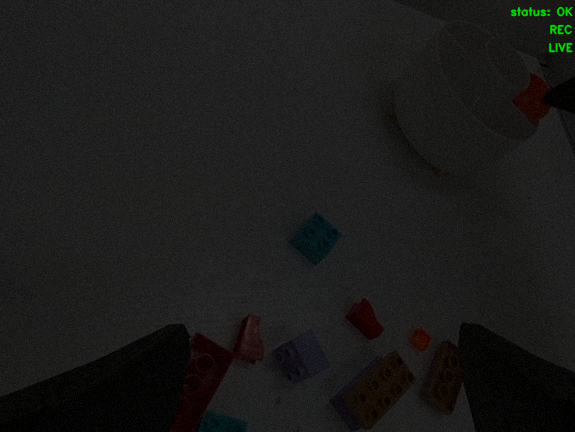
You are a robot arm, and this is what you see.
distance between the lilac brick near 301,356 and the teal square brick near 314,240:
4 in
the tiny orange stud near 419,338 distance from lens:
17 in
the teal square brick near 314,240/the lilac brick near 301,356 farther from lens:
the teal square brick
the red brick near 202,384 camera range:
12 in
